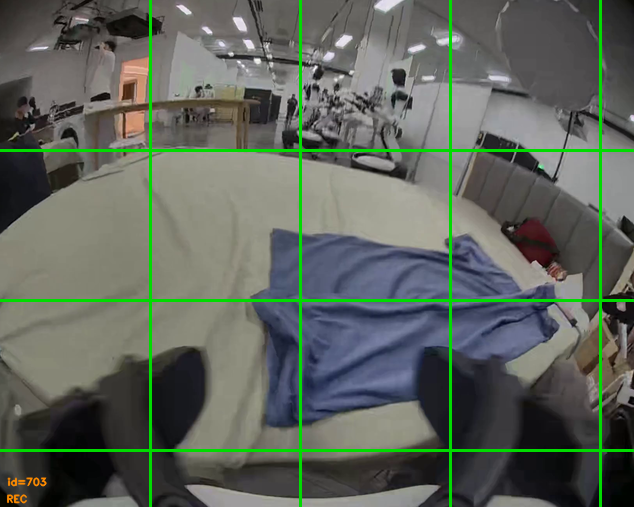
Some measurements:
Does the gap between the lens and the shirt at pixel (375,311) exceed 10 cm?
yes

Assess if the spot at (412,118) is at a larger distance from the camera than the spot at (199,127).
no

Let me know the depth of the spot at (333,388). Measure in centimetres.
20.1

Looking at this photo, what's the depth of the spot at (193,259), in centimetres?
30.3

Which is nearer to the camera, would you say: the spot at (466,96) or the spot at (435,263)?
spot at (435,263)

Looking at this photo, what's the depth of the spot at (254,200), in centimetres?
51.8

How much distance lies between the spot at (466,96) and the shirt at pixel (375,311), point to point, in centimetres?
343.5

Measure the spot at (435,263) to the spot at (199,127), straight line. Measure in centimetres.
688.8

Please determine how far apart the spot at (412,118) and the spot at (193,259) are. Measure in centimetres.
425.0

